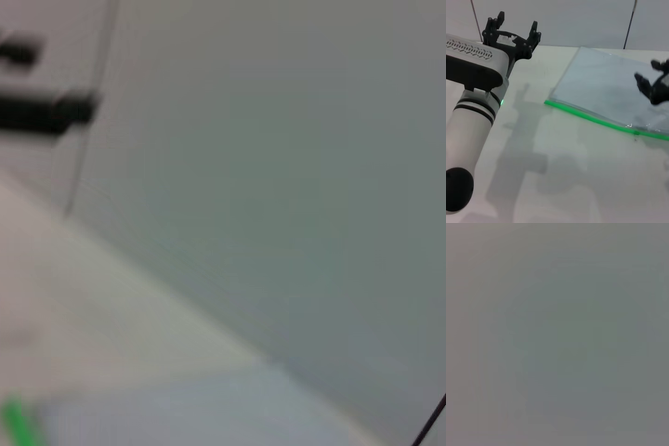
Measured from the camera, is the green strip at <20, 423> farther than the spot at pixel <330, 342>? no
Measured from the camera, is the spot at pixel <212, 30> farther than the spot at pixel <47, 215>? no
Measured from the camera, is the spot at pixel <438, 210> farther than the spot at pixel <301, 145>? no
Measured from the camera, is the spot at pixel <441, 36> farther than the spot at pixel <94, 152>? no
